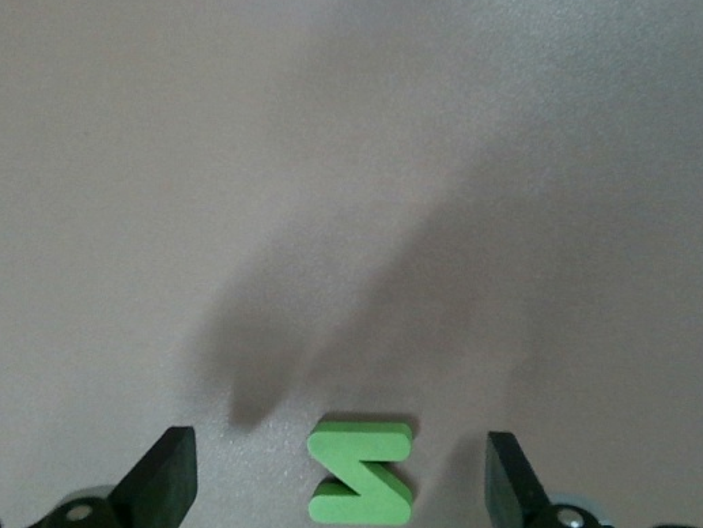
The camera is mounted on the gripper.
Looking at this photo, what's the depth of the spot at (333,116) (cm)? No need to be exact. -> 16 cm
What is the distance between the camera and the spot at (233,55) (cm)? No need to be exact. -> 17 cm
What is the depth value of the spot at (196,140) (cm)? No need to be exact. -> 17 cm
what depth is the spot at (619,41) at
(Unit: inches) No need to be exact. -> 6 in
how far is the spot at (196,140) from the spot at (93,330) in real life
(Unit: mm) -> 72 mm
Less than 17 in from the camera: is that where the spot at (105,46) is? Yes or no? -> yes
